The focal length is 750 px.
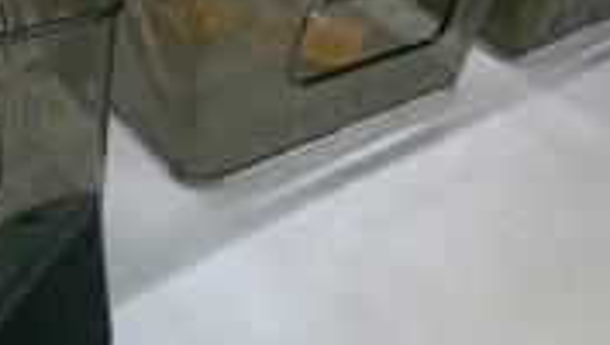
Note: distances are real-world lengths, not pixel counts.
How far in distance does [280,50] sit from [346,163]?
0.197ft

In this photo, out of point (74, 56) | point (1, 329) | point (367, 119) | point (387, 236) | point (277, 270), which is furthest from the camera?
point (367, 119)

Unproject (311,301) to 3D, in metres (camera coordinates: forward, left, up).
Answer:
(0.221, -0.002, -0.038)

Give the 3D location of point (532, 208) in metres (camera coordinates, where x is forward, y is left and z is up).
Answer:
(0.278, -0.085, -0.014)

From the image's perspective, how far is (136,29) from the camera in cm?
23.7

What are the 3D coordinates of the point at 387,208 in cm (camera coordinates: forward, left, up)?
(26.1, -2.9, -1.3)

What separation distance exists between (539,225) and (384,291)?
0.075 meters

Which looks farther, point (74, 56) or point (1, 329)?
point (74, 56)

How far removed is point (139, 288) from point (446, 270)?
98mm

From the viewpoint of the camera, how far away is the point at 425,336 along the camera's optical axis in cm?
21.9

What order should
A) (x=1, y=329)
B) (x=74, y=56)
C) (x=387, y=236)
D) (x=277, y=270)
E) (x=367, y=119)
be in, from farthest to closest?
1. (x=367, y=119)
2. (x=387, y=236)
3. (x=277, y=270)
4. (x=74, y=56)
5. (x=1, y=329)

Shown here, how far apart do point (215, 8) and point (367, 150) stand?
99 millimetres

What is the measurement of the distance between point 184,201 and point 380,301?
0.071m

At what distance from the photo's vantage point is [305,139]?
27.4cm

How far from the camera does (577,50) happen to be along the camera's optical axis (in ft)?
1.287

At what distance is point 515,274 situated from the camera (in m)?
0.248

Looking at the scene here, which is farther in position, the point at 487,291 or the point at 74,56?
the point at 487,291

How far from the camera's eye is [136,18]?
9.25 inches

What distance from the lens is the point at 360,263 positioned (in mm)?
237

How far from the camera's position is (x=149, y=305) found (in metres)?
0.208

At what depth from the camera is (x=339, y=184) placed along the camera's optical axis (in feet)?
0.870
